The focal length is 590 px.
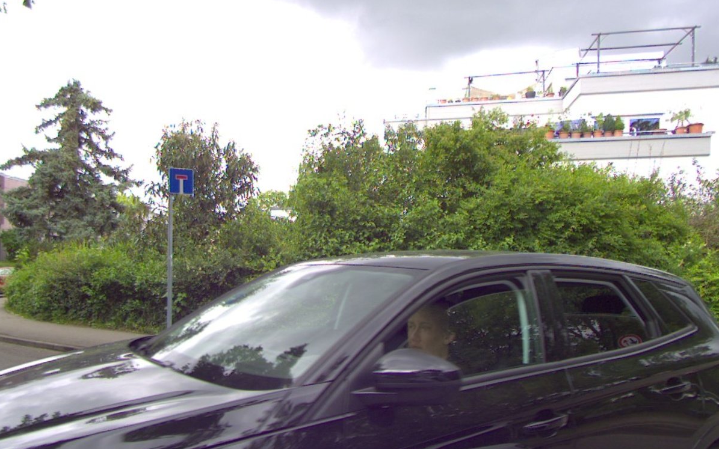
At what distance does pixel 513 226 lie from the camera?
1118 centimetres

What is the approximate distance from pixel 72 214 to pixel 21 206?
212 cm

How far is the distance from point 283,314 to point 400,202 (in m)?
8.50

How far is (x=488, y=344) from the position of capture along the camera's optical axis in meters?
3.00

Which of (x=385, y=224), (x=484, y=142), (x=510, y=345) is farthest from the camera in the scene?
(x=484, y=142)

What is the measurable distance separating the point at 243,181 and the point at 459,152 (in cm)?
523

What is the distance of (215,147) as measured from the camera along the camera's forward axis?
13590 millimetres

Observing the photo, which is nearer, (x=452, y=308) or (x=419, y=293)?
(x=452, y=308)

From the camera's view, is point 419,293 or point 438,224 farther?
point 438,224

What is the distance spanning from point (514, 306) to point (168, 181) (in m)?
7.86

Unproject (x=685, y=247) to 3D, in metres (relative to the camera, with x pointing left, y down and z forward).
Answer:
(-6.14, 0.45, 12.20)

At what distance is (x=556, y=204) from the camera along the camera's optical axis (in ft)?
36.8

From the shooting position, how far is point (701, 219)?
43.7ft

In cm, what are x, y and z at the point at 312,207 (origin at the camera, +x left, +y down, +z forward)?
(90, -30, 1112)

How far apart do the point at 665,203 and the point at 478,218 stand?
4.47 metres

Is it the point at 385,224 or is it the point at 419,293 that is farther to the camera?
the point at 385,224

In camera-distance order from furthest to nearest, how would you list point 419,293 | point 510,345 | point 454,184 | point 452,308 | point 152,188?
point 152,188, point 454,184, point 419,293, point 510,345, point 452,308

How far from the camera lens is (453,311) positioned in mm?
2301

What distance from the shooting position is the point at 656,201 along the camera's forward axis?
12.9 m

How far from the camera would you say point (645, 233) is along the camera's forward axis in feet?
41.2

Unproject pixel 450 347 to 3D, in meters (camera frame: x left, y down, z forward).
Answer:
(-0.54, 0.70, 3.58)

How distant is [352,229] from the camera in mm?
10946

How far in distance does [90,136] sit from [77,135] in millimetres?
450
